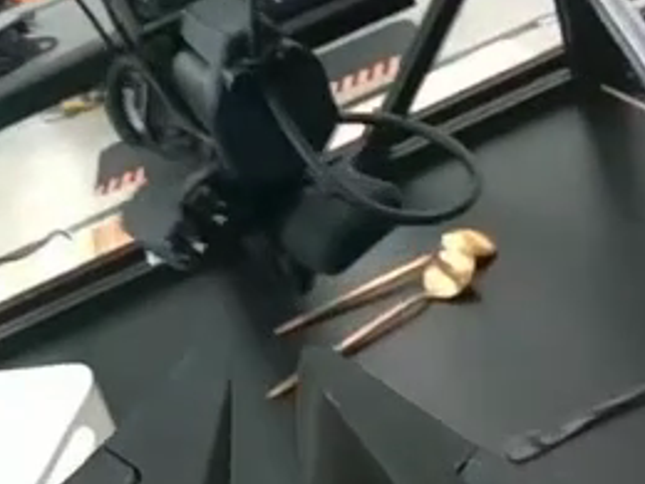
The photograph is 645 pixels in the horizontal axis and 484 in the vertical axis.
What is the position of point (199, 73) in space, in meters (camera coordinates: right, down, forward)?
(-0.057, -0.077, 0.363)

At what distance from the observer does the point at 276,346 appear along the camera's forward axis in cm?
60.4

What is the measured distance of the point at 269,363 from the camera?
0.589 m

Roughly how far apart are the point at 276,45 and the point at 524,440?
26.0 cm

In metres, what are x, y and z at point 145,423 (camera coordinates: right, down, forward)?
(-0.017, 0.018, 0.077)

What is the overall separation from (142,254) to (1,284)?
0.180 m

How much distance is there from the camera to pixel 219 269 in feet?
2.369

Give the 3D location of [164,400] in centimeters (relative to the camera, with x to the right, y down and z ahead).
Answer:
(-1.7, 1.7, 8.4)

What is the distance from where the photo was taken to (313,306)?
0.630m

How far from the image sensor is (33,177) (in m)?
3.509

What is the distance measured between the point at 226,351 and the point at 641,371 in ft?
0.932

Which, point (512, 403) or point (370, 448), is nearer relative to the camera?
point (370, 448)

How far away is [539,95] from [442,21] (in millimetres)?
121

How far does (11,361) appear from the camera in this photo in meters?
0.710

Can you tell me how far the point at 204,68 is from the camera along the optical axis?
1.186 feet

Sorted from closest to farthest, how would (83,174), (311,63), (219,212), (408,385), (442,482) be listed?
(442,482)
(311,63)
(219,212)
(408,385)
(83,174)

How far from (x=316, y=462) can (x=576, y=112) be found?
0.692 m

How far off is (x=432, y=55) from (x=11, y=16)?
0.797 m

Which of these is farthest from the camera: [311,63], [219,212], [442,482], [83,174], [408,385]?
[83,174]

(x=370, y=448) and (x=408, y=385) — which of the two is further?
(x=408, y=385)

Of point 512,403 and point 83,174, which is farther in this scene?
point 83,174

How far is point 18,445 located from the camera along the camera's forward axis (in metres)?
0.540

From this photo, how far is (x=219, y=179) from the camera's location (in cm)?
43.4
